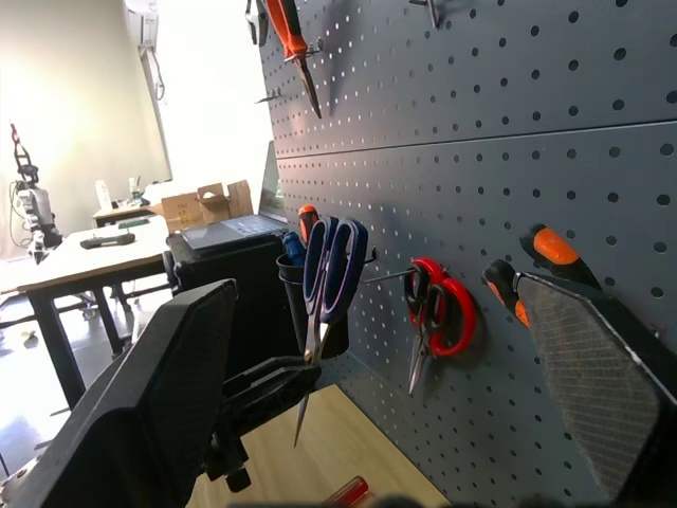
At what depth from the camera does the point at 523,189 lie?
280 mm

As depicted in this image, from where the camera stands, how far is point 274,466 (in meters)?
0.58

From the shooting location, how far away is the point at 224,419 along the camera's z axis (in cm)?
28.6

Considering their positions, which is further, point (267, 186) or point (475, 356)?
point (267, 186)

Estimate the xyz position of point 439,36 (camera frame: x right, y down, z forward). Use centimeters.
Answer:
(8.2, -16.8, 31.7)

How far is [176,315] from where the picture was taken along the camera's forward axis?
3.06 inches

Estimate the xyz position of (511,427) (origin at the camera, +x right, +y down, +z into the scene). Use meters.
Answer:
(0.149, 0.143, 0.346)

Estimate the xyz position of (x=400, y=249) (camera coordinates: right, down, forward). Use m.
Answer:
(0.070, -0.006, 0.436)

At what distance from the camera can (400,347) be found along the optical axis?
0.49m

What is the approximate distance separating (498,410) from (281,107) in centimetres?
54.2

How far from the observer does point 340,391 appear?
2.401 ft

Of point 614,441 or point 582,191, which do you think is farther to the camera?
point 582,191

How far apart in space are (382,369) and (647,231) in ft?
1.27

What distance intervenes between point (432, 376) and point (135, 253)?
108.9 centimetres

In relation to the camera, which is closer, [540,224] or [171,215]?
[540,224]

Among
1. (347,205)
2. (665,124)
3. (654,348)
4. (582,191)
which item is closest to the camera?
(654,348)

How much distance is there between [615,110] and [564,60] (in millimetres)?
42

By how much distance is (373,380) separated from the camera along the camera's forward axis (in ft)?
1.95

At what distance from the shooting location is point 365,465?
21.83 inches

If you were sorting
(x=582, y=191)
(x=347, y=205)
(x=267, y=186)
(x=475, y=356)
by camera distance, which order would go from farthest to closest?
(x=267, y=186)
(x=347, y=205)
(x=475, y=356)
(x=582, y=191)

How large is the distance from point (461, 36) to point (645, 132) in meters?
0.15

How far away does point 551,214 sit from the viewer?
0.867ft

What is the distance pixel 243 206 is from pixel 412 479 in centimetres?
104.7
